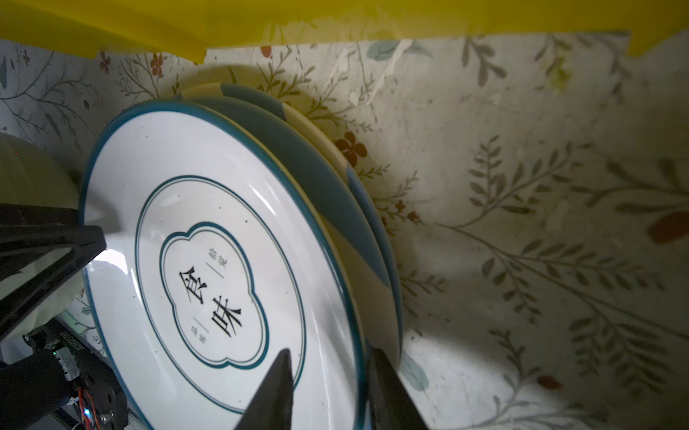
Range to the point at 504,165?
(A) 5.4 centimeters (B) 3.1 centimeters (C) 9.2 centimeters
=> (C) 9.2 centimeters
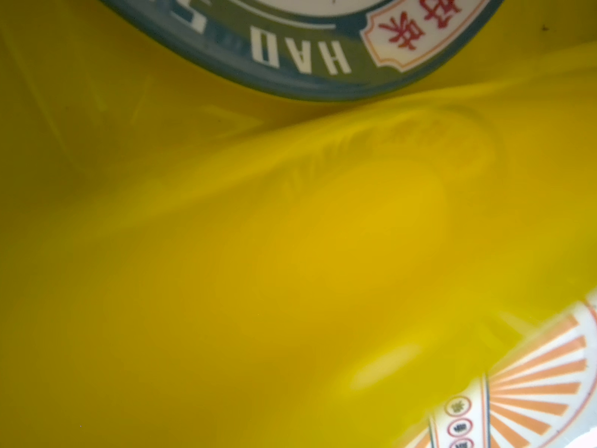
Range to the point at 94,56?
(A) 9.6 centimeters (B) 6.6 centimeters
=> (B) 6.6 centimeters
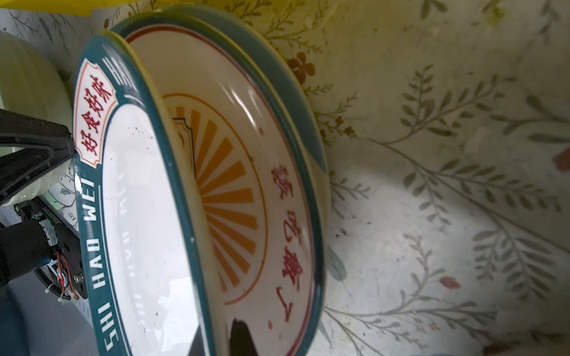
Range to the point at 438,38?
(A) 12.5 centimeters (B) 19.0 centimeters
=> (A) 12.5 centimeters
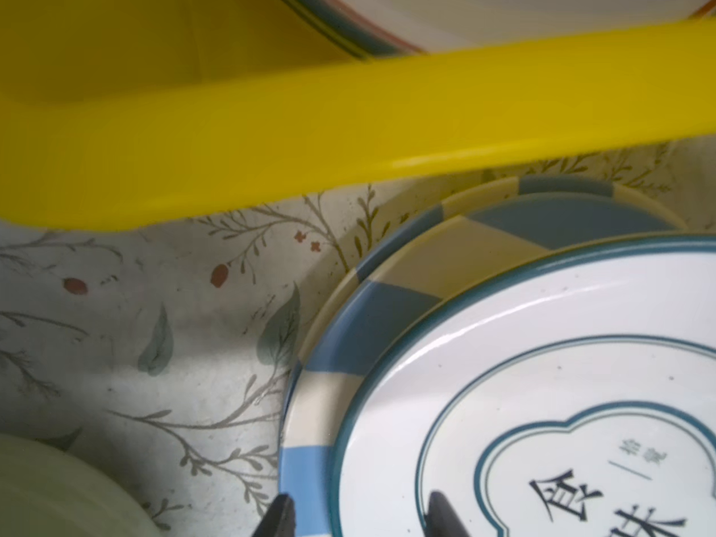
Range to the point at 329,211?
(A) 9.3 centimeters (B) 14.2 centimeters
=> (B) 14.2 centimeters
